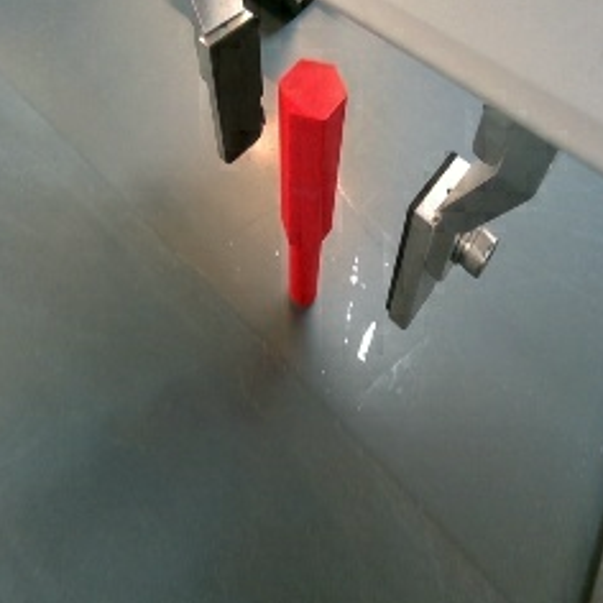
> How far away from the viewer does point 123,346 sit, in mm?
Point 123,346 sits about 141 millimetres away.
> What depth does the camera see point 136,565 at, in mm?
I'd say 93 millimetres.
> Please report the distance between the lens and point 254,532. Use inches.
Maybe 4.6 inches.
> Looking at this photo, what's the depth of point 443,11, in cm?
About 6.6 centimetres from the camera.
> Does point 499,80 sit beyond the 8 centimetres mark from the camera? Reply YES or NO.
NO.
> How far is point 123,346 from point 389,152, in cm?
roughly 18.4 centimetres
